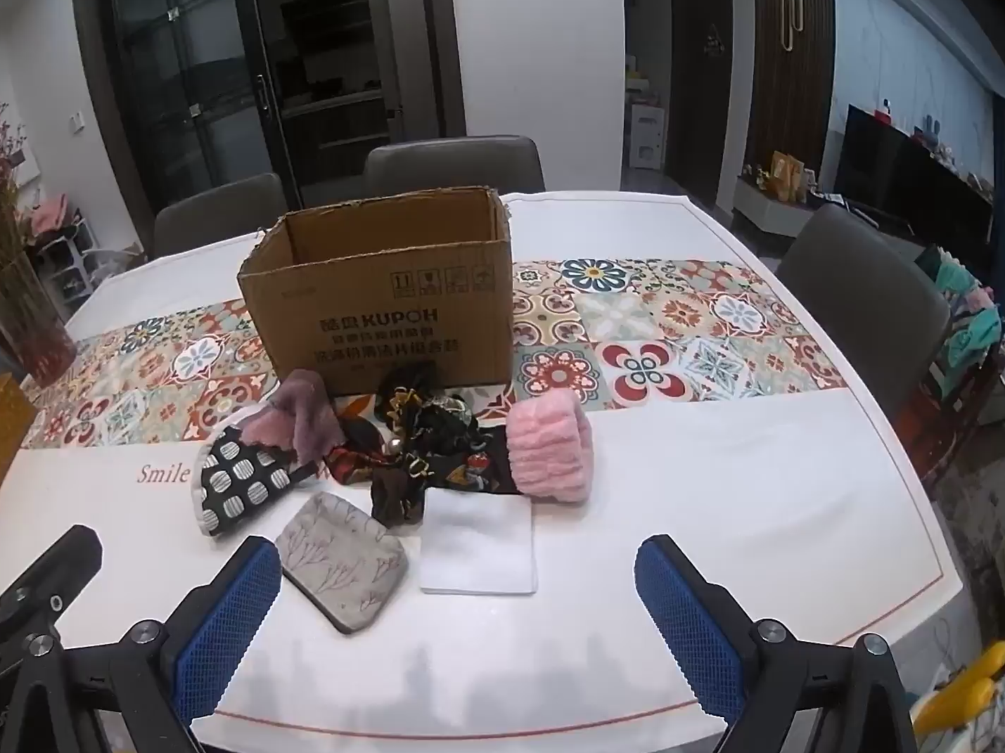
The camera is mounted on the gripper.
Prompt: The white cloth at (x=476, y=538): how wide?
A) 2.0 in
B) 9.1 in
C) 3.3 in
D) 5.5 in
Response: C) 3.3 in

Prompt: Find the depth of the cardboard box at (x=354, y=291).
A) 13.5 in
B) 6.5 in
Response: A) 13.5 in

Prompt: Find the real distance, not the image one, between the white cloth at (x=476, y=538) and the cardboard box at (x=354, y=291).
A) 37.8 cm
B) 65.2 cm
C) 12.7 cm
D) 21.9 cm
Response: D) 21.9 cm

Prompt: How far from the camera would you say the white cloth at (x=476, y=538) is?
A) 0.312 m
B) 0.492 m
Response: A) 0.312 m

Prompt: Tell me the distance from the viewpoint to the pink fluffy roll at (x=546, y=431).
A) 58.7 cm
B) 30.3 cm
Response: B) 30.3 cm

